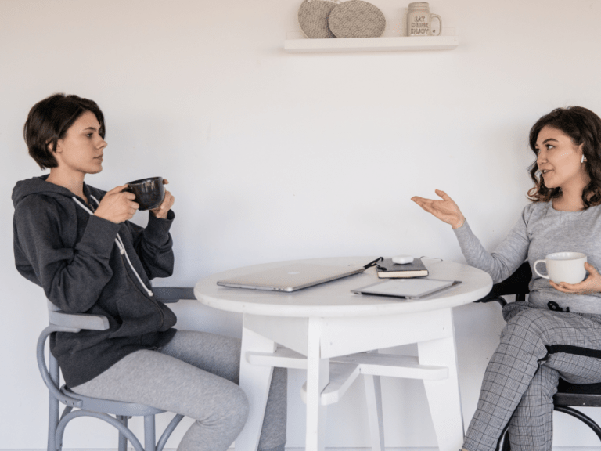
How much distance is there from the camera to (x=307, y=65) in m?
2.04

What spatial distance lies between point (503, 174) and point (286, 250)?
2.81 feet

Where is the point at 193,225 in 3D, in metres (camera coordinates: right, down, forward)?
(-0.41, 0.00, 2.11)

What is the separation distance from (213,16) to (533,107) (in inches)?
48.3

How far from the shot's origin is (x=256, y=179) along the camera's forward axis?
6.81 ft

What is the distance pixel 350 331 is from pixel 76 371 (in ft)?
2.47

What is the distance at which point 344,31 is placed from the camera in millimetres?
1919

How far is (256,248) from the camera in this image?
2.09m

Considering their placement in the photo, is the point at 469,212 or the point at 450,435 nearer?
the point at 450,435

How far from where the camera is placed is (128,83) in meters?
2.09

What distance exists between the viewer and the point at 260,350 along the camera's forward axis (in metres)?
1.50

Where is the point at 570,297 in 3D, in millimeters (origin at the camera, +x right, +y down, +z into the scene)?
(797, 214, 1603)

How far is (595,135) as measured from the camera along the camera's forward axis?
1681 millimetres

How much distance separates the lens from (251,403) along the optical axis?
151 cm

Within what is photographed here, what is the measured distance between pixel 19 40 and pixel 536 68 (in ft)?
6.33

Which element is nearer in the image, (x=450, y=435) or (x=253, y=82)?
(x=450, y=435)

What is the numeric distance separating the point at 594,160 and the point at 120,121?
165cm

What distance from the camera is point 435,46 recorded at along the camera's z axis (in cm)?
193

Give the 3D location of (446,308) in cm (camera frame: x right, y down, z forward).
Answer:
(34, 20, 129)

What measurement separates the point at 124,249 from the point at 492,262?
1.15 meters
